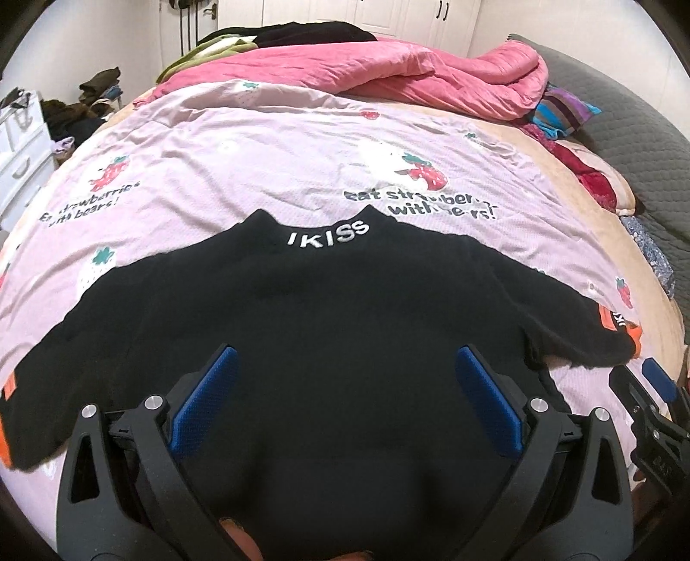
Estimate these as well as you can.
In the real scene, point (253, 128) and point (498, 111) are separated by 98.0 cm, point to point.
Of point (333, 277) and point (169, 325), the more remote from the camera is point (333, 277).
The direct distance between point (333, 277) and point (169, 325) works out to 15.7 cm.
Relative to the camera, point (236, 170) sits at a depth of 34.2 cm.
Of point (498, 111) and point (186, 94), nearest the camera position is point (186, 94).
